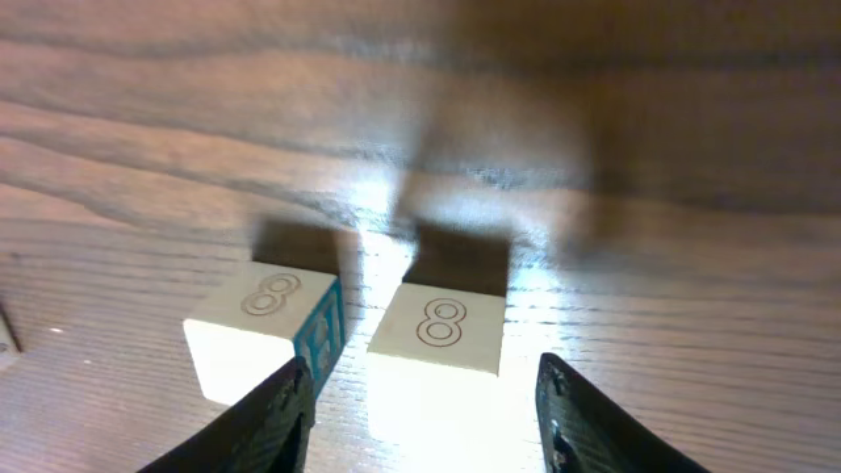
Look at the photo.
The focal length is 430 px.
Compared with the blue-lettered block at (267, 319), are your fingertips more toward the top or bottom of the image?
bottom
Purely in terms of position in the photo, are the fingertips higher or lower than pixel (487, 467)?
higher
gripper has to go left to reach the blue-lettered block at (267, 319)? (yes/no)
yes
